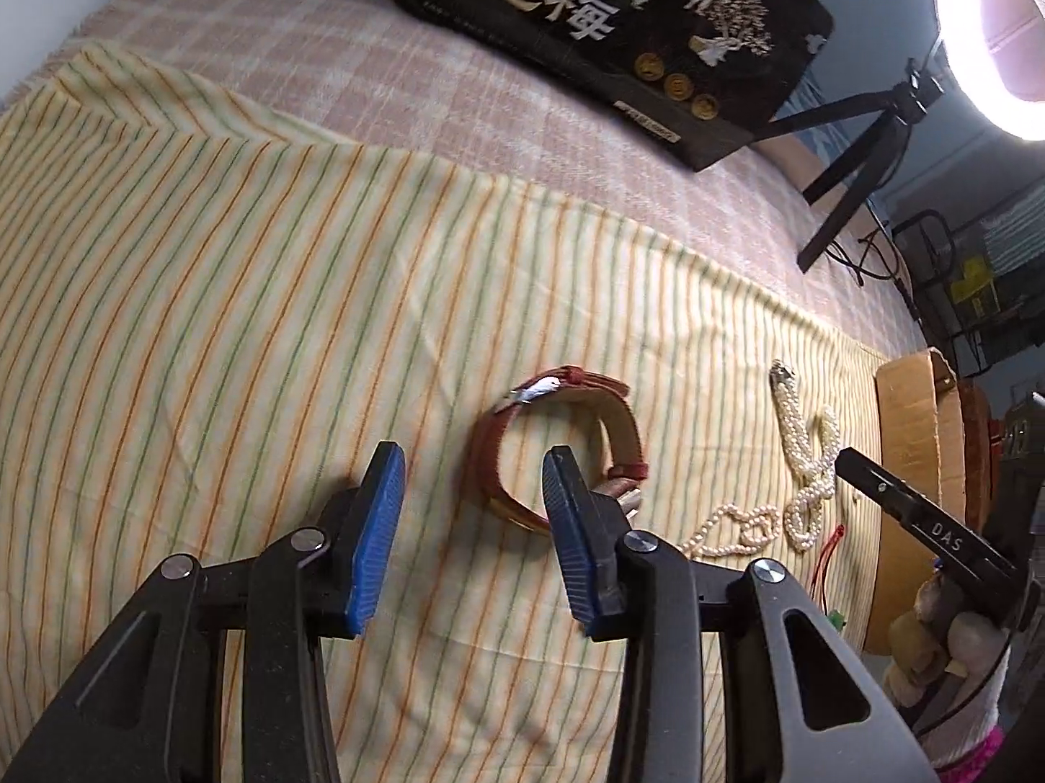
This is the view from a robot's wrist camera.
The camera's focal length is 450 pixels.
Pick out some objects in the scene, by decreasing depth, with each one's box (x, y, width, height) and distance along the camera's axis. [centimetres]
pearl necklace: [680, 360, 161, 198], 18.8 cm
red leather watch: [473, 365, 175, 168], 15.3 cm

